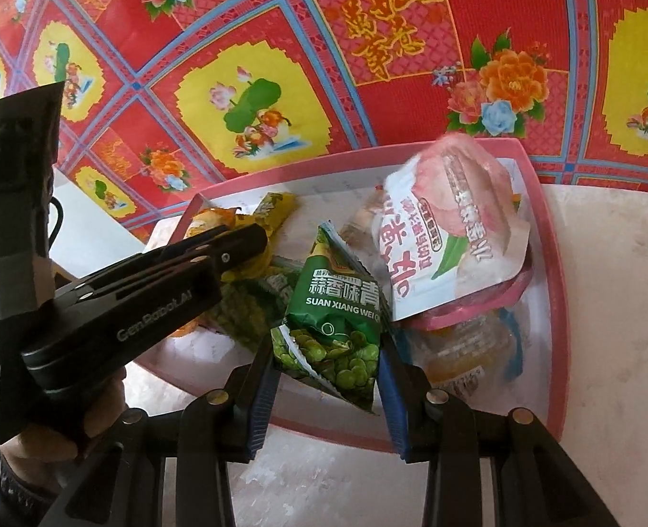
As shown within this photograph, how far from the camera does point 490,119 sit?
0.459ft

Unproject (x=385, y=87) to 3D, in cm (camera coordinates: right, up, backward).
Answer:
(3.5, 10.3, -14.5)

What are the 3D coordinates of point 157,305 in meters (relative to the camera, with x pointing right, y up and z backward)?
(-0.053, -0.013, -0.082)

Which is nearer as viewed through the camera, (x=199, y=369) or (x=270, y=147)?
(x=199, y=369)

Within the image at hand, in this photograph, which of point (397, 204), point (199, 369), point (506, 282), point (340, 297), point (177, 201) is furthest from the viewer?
point (177, 201)

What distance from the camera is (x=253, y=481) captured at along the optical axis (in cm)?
13.2

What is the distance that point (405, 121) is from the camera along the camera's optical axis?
0.535 feet

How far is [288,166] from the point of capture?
221mm

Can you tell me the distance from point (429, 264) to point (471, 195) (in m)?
0.030

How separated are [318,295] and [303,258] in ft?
0.326

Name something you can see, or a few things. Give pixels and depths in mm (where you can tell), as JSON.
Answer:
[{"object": "pale marble-look tabletop", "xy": [615, 327]}, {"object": "orange jelly cup", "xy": [467, 356], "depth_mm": 101}, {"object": "green pea packet", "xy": [334, 327], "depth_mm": 101}]

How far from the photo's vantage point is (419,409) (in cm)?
7.1

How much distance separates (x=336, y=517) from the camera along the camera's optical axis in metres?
0.106

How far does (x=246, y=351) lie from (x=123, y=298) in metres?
0.115

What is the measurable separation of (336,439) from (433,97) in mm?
184

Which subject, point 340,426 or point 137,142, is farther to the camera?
point 137,142

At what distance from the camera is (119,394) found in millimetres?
100

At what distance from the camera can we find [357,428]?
0.426 ft
